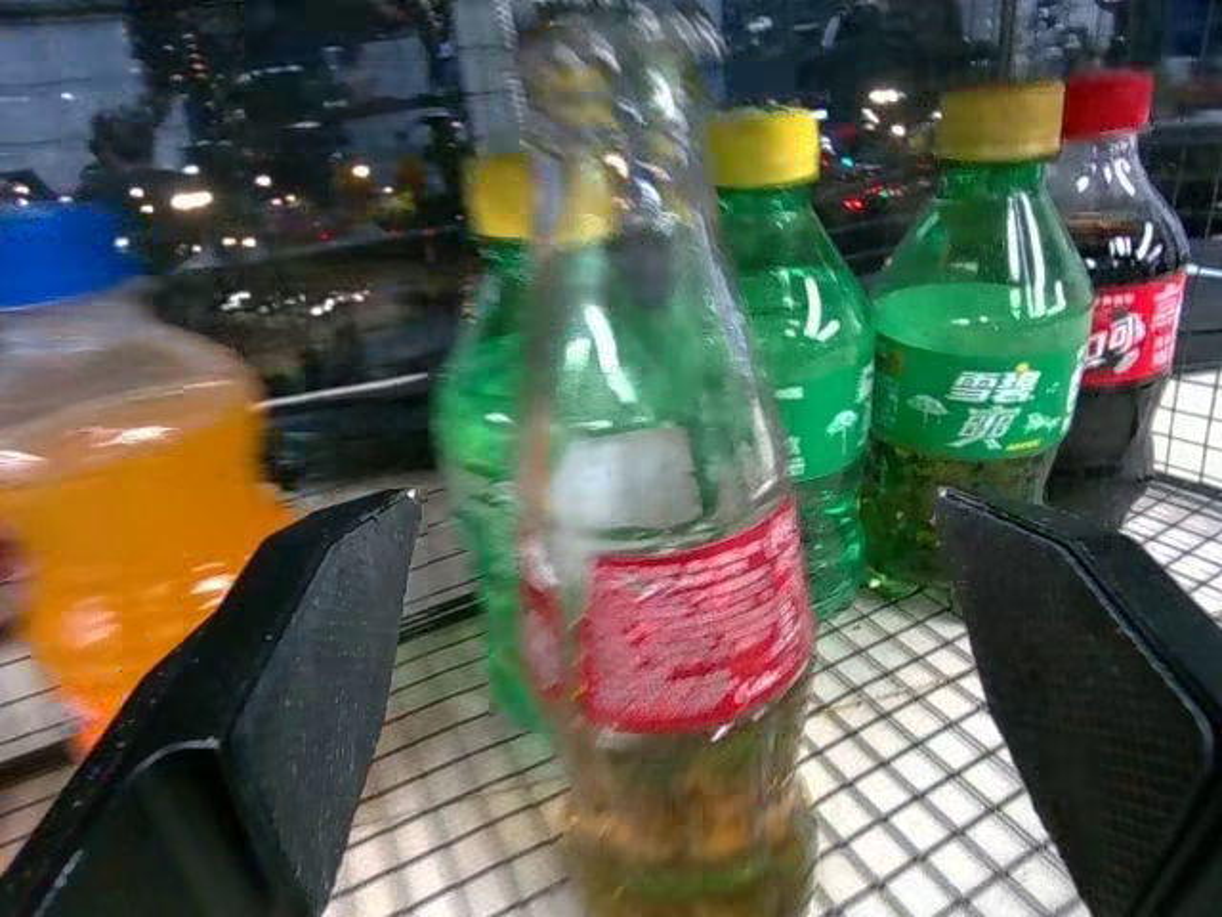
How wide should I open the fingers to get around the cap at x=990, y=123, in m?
Probably around 0.018 m.
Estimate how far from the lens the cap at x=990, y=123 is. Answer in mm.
Estimated at 193 mm.
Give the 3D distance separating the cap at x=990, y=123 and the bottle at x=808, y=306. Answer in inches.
It's about 2.6 in.
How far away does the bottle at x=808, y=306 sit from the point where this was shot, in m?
Around 0.198 m.
